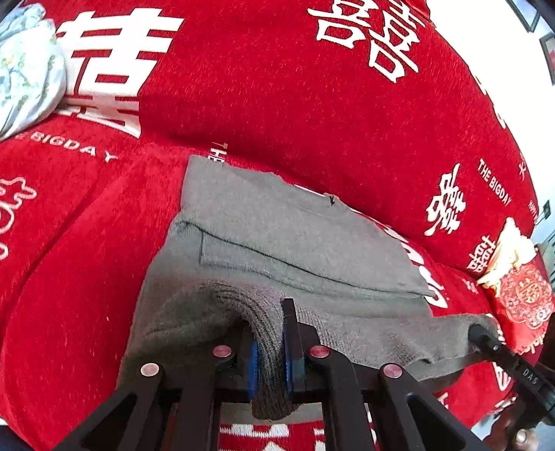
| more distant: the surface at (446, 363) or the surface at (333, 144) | The surface at (333, 144) |
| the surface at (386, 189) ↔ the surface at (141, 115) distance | 51.3cm |
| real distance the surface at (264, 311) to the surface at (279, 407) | 4.2cm |
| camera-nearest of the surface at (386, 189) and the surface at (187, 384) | The surface at (187, 384) |
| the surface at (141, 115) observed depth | 35.7cm |
